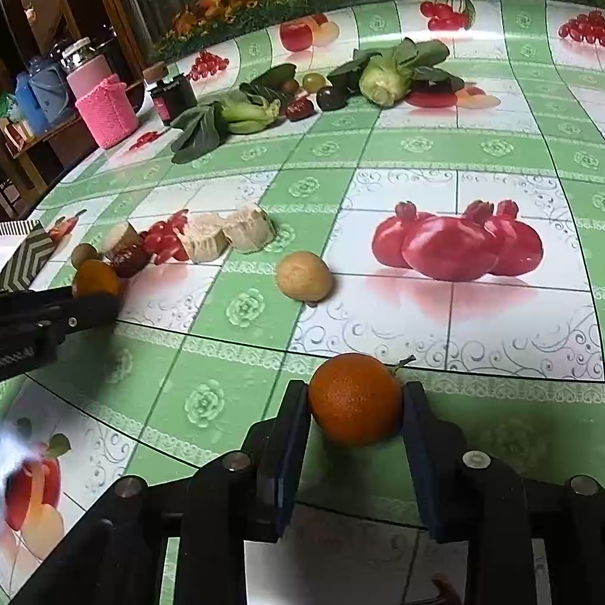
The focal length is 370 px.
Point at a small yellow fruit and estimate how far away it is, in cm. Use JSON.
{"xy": [304, 278], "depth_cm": 15.9}
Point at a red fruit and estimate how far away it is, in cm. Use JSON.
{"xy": [520, 245], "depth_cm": 17.1}
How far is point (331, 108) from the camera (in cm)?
31.6
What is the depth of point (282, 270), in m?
0.163
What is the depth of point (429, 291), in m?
0.164
